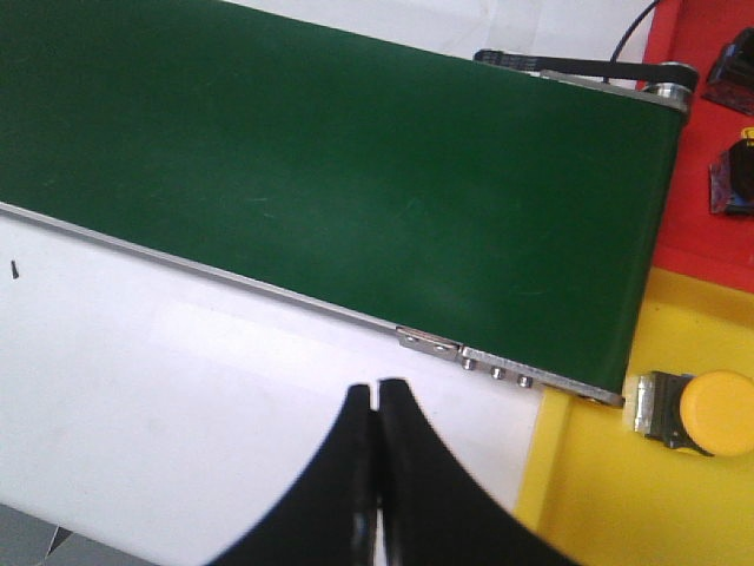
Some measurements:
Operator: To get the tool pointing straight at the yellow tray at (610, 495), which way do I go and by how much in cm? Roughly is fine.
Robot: right by 13, down by 16
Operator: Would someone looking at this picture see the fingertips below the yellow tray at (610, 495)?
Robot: No.
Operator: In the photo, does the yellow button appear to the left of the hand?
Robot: No.
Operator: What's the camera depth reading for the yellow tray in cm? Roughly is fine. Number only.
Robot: 32
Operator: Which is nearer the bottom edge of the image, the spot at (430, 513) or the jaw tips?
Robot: The spot at (430, 513).
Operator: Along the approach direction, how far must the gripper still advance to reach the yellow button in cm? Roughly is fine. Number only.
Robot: 12
